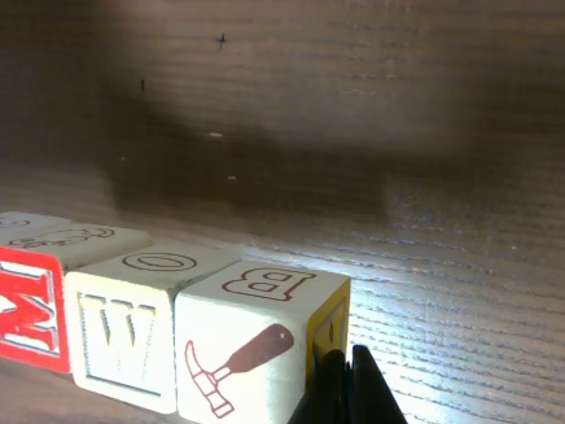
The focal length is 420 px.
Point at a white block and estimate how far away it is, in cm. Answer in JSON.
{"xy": [122, 289], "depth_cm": 9.0}
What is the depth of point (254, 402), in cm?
8.4
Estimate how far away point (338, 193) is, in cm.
15.5
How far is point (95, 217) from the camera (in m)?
0.18
